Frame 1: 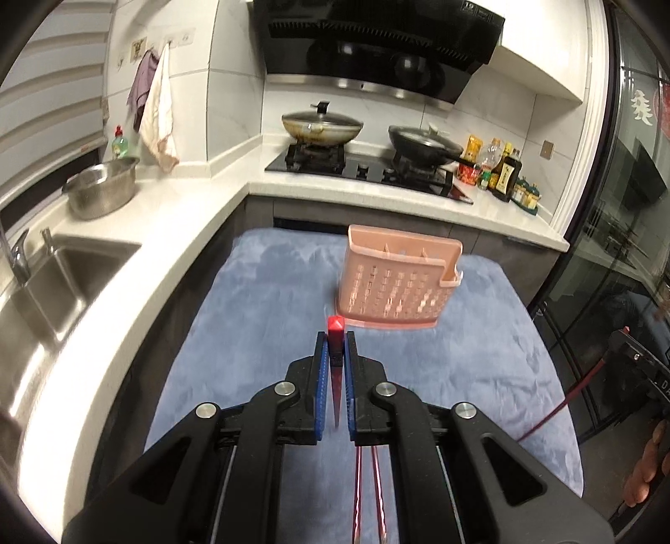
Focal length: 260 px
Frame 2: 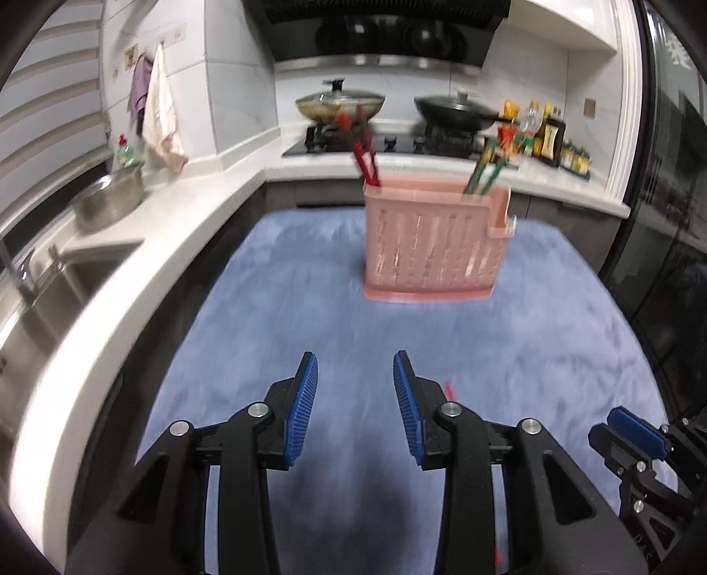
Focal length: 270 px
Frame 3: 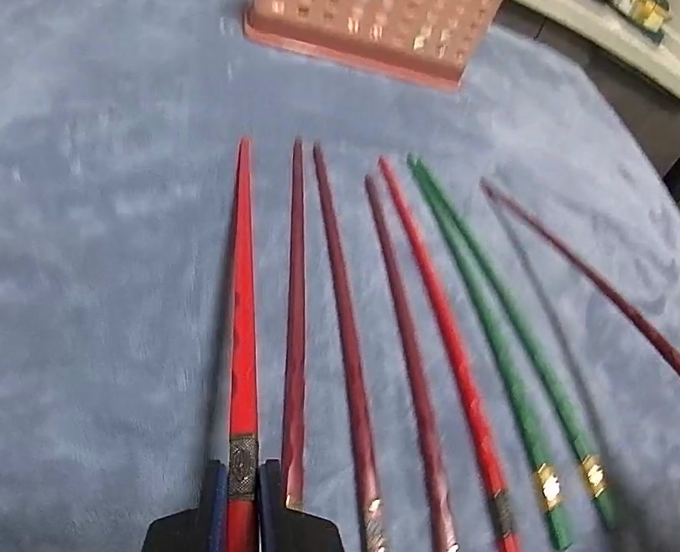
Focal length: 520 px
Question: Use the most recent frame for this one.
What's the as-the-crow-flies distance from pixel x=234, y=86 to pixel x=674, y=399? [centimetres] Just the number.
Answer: 35.3

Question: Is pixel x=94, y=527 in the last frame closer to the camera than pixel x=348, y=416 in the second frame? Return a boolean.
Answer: True

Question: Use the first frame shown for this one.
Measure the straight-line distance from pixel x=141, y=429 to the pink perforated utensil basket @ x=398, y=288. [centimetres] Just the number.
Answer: 47.1

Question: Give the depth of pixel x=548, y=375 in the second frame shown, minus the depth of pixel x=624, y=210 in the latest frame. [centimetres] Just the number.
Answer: -15.9

